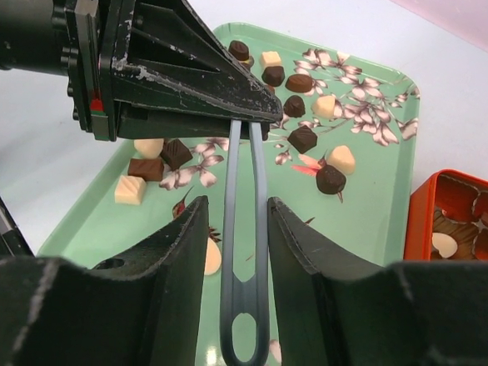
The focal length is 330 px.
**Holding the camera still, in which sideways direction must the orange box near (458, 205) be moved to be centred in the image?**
Left

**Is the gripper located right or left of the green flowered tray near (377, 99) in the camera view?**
Left

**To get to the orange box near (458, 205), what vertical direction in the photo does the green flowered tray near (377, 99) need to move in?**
Down

